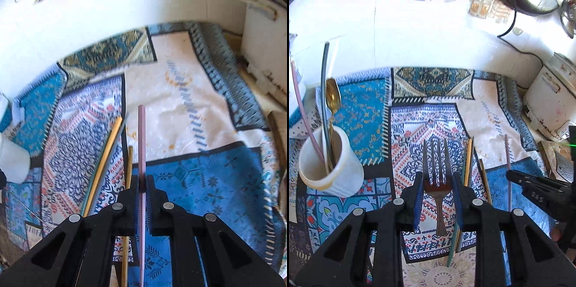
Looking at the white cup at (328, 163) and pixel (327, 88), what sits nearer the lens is pixel (327, 88).
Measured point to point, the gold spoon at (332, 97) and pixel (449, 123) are 245mm apart.
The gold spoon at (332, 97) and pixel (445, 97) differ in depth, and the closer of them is the gold spoon at (332, 97).
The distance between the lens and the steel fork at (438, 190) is 114mm.
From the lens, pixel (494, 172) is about 262mm away.
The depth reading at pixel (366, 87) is 328mm.
